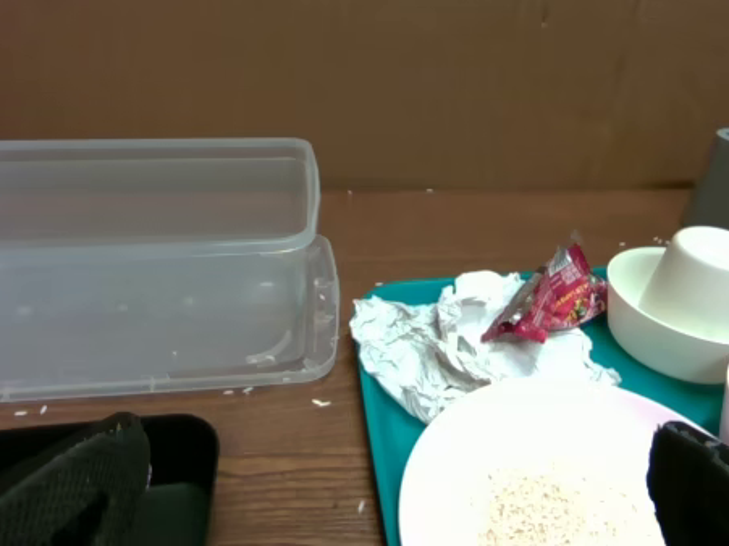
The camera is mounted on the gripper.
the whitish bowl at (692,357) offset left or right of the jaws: 18.2 cm right
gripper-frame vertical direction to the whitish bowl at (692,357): down
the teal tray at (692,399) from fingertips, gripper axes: 18.9 cm right, 16.0 cm down and 19.3 cm forward
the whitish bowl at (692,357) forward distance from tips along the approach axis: 19.6 cm
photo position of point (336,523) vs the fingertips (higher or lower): lower
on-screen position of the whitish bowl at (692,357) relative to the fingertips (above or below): above
